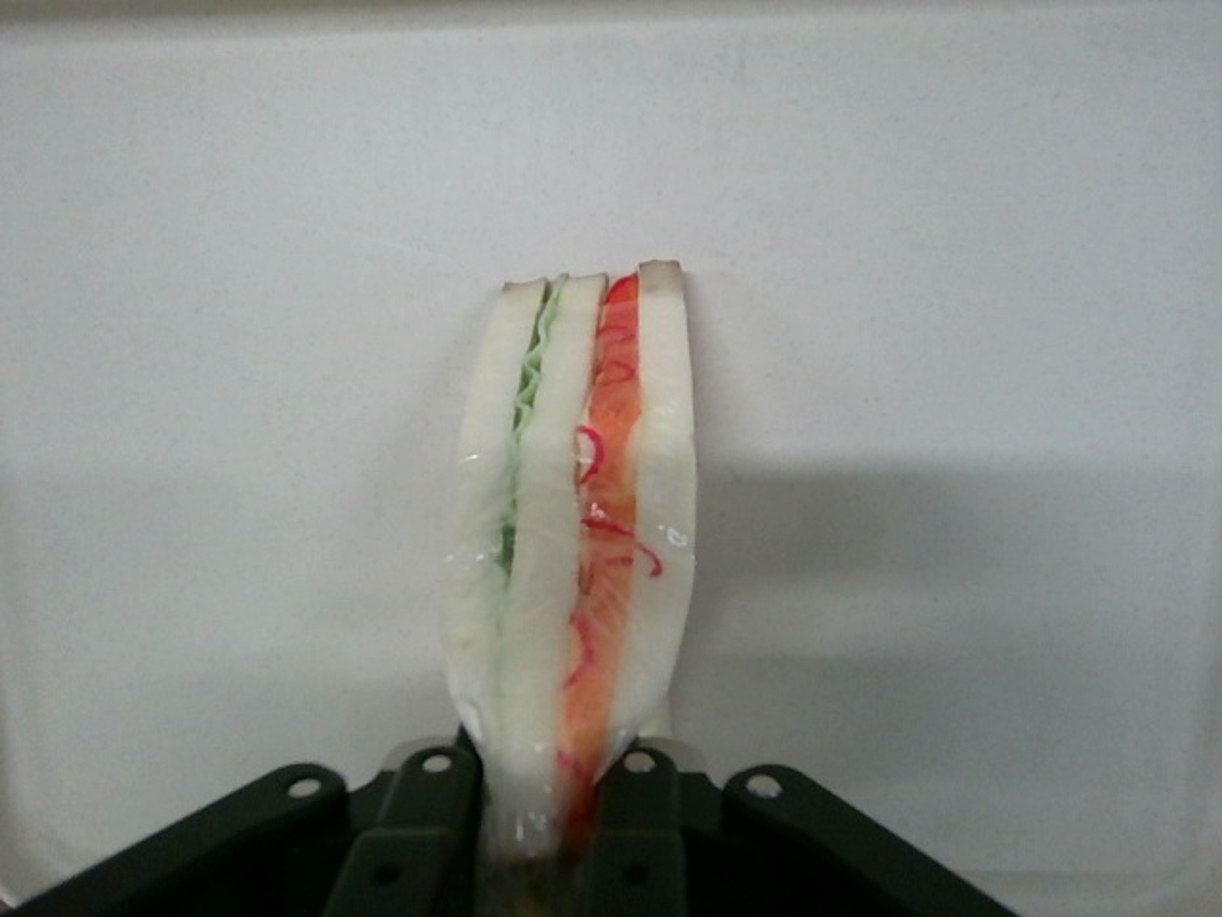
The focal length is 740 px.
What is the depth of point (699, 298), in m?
0.198
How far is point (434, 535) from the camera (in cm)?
21.2
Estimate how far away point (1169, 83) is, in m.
0.183
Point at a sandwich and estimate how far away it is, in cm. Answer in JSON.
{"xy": [571, 554], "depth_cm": 12.9}
